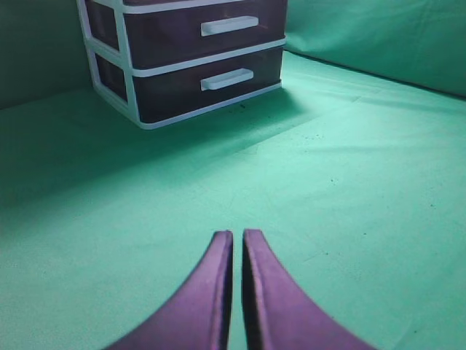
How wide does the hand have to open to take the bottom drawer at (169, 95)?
0.078 m.
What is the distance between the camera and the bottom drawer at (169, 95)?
0.621 m.
